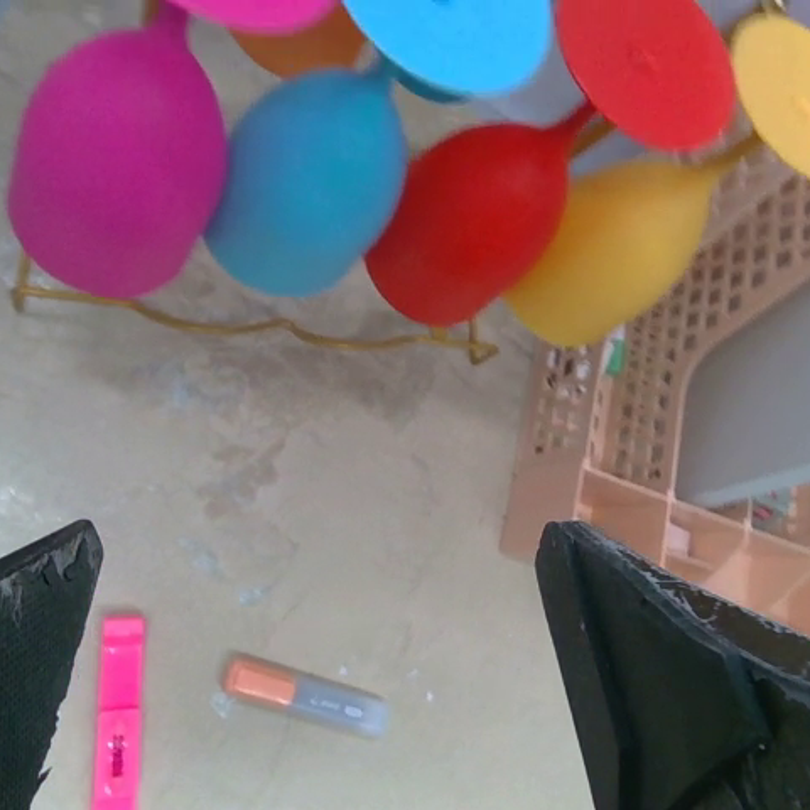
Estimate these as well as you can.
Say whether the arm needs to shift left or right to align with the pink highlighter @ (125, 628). left
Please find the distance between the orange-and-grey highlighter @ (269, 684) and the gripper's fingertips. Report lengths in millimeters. 363 millimeters
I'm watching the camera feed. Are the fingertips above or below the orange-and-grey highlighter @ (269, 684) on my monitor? above
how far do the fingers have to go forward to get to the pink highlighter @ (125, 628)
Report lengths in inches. 4.8 inches
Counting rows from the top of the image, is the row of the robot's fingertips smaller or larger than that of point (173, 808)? smaller
